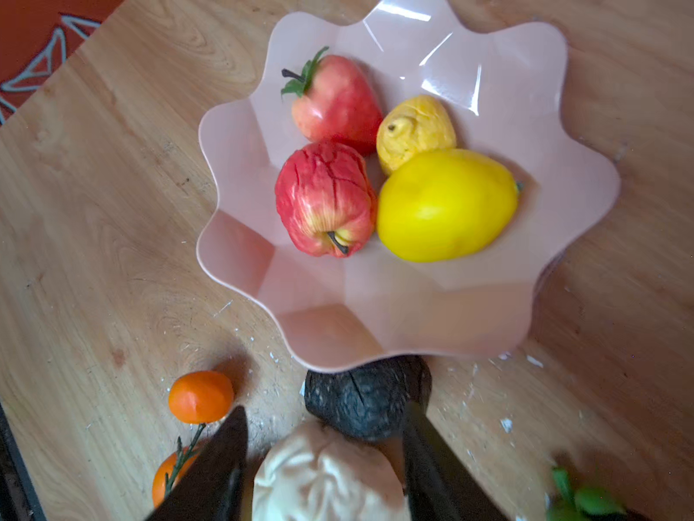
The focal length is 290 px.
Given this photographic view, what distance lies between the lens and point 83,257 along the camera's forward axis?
279mm

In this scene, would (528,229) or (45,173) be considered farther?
(45,173)

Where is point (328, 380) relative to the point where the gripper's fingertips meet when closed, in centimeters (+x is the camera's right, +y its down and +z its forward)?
(-0.5, 1.9, 8.3)

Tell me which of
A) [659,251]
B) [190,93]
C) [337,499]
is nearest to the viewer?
[337,499]

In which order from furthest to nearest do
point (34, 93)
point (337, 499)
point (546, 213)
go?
point (34, 93), point (546, 213), point (337, 499)

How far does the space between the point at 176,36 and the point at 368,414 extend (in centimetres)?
42.3

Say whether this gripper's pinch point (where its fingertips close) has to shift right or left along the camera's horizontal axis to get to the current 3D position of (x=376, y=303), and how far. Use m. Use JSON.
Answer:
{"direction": "right", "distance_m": 0.026}

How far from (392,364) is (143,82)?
39.1cm

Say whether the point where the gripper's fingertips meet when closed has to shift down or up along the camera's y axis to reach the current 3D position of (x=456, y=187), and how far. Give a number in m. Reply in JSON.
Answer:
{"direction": "up", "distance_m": 0.086}

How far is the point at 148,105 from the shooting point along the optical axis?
310mm

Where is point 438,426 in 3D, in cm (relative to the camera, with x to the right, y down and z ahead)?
(6.1, 10.5, 20.6)

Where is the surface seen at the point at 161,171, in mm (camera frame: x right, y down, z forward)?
(-193, -86, 287)

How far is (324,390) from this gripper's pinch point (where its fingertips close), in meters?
0.09

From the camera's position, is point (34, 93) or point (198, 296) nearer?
point (198, 296)

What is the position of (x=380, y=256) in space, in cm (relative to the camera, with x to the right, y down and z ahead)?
(2.5, -0.3, 22.6)

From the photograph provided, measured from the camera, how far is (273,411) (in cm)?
22.2

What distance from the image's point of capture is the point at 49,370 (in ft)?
0.84

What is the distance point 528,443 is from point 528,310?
99 millimetres

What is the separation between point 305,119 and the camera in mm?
209

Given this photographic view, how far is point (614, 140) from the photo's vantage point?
23.0 cm

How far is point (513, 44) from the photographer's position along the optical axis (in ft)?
0.66

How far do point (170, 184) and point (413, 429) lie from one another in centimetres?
30.2

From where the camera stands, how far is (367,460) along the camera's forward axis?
17.5 cm

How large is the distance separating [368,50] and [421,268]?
6.71 inches

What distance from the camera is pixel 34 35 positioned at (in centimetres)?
34.6

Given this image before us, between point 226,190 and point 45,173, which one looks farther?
point 45,173

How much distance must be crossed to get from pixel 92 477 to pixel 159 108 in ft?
1.10
